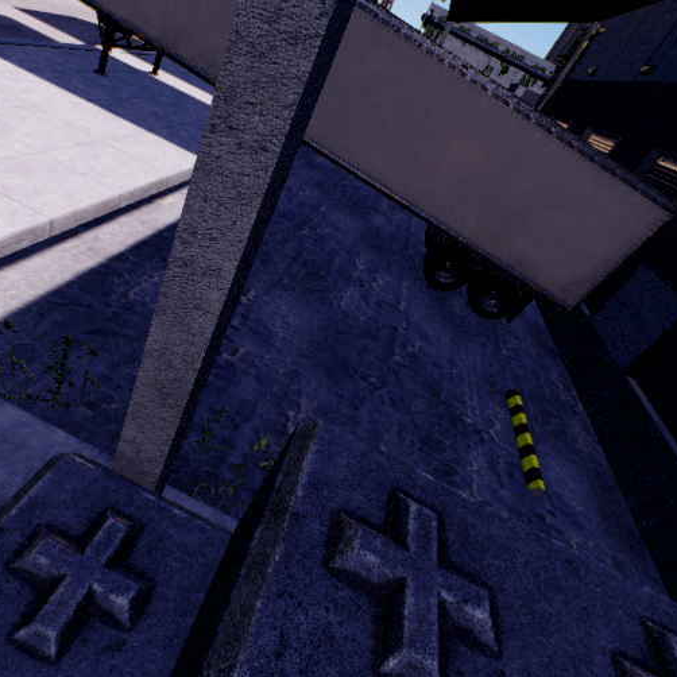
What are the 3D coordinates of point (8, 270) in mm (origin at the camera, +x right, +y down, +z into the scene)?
(-3606, -751, 4479)

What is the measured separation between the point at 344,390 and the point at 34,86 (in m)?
7.64

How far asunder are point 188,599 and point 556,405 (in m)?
8.48

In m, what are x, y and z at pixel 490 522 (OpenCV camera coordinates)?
(0.57, 0.69, 1.73)

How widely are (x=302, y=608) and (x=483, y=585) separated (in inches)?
25.4

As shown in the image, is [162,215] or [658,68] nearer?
[162,215]

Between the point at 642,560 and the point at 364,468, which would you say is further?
the point at 642,560

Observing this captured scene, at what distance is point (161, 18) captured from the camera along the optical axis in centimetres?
811

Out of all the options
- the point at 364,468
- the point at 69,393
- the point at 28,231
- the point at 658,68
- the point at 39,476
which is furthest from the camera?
the point at 658,68

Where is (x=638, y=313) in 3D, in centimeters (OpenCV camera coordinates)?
(557, -51, 835)

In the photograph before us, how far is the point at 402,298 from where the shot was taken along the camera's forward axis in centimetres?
896

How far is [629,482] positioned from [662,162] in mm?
7688

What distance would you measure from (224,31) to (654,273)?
31.4 feet

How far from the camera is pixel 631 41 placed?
47.1 ft

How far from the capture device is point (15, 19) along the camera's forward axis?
408 inches

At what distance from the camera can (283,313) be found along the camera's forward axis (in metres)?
6.48

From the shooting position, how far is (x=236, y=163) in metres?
1.34

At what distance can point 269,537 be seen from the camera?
1.33 m

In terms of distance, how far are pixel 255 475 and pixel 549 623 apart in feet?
10.5

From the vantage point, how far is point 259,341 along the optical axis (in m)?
5.74

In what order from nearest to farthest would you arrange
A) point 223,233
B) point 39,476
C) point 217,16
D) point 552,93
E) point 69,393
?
point 223,233, point 39,476, point 69,393, point 217,16, point 552,93

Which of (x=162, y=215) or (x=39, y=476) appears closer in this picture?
(x=39, y=476)

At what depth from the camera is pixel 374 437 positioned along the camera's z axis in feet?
18.2
